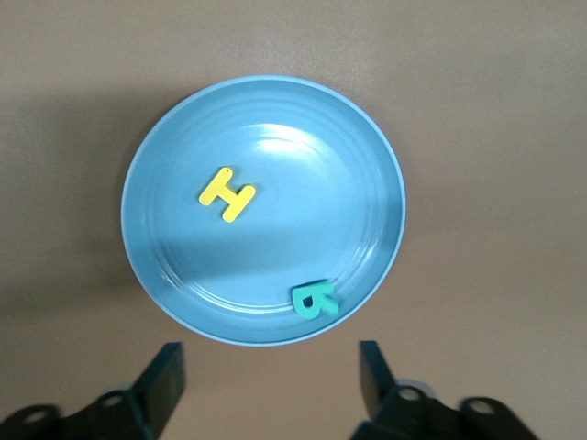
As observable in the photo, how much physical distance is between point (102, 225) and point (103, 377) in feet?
0.430

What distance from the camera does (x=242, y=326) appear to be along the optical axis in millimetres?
278

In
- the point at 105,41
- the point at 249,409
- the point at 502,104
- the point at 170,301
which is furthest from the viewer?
the point at 249,409

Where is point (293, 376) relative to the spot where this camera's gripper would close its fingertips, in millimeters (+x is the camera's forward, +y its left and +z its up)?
(156, -9, -81)

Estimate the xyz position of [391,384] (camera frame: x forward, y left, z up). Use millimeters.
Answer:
(116, -31, -54)

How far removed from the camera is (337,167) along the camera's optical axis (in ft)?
0.858

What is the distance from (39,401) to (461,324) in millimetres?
371

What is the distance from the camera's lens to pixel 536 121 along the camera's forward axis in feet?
0.932

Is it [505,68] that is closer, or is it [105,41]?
[105,41]

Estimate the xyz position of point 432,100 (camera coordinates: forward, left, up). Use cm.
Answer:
(26.4, -10.2, 9.1)

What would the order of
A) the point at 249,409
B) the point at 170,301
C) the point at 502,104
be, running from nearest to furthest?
the point at 170,301 → the point at 502,104 → the point at 249,409

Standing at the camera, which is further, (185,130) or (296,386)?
(296,386)

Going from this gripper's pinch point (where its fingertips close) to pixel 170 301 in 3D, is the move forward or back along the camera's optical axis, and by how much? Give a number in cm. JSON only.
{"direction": "forward", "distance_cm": 9.0}

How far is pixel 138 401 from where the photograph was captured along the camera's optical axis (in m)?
0.114

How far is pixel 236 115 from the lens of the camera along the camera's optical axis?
0.775 feet

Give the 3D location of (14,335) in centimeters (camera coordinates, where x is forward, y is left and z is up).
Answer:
(26.4, 21.1, -8.5)

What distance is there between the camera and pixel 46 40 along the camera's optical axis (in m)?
0.212

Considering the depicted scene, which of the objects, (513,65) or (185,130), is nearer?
(185,130)

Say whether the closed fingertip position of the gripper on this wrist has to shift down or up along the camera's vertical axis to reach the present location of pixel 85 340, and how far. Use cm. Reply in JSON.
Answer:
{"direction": "down", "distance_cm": 3.4}

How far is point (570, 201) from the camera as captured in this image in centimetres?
31.3

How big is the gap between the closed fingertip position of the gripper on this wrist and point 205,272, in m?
0.121

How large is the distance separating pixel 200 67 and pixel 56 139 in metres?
0.105

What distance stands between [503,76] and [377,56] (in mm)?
103

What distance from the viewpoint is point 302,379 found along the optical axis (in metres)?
0.322

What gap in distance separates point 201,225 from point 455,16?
9.24 inches

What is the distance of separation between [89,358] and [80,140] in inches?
6.75

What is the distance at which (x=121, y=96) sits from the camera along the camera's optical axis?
0.747 feet
